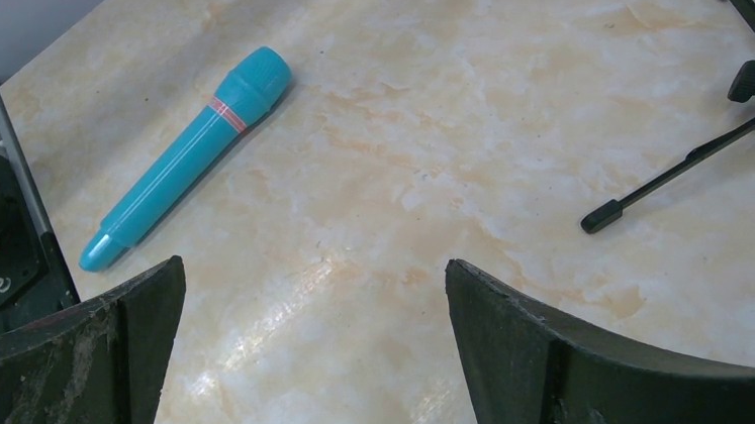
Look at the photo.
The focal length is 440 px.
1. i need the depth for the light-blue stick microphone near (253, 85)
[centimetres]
35.4 centimetres.
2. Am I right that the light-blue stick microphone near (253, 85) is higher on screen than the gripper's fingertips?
Yes.
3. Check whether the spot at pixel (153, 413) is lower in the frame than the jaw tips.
Yes.
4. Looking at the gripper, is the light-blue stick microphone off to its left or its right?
Left.
